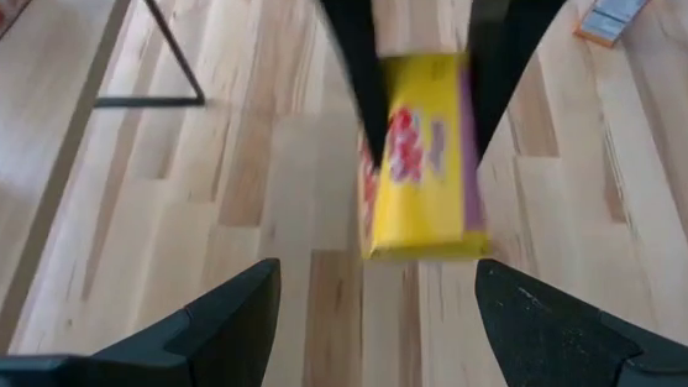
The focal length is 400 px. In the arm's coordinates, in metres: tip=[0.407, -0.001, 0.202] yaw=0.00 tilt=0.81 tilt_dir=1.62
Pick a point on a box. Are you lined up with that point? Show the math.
Box: pixel (425, 156)
Spot straight below the gripper: (377, 360)
Error right in the image ≈ 0.015 m
Error up in the image ≈ 0.040 m
Image right, in the arm's axes = (cos(yaw), sin(yaw)) = (cos(0.00), sin(0.00)) = (1.000, 0.000)
Image up, in the arm's axes = (-sin(yaw), cos(yaw)) = (0.000, 1.000)
Move = error right × image right + error up × image up = 0.015 × (1.000, 0.000) + 0.040 × (0.000, 1.000) = (0.015, 0.040) m
Goal = tip + move = (0.407, -0.001) + (0.015, 0.040) = (0.422, 0.039) m
Length of the move = √(0.015² + 0.040²) = 0.043 m
Lined up (within 0.02 m)? 0.043 ≥ 0.02, so no
